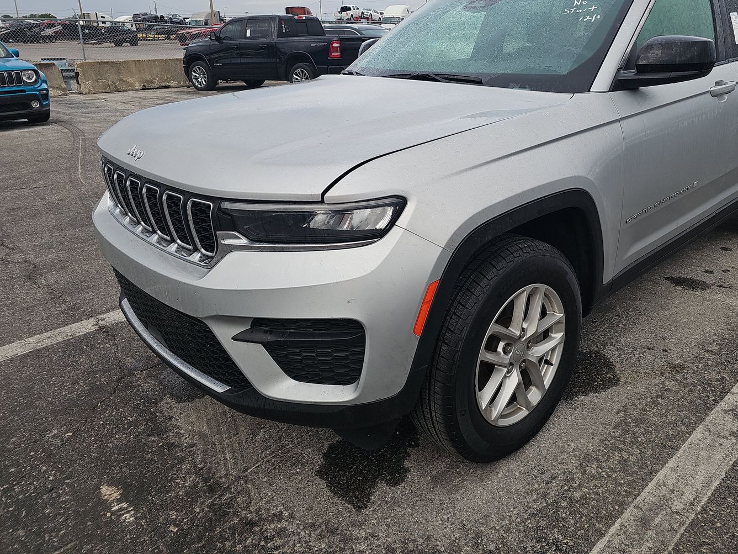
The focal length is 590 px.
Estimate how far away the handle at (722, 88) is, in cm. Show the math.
Endpoints: (709, 91), (736, 84)
True span ≈ 13.1 cm
Span in the image = √((736 - 709)² + (91 - 84)²) = 28 px
Distance = focal length · true span / span in the image = 590 · 13.1 / 28 = 276.0 cm
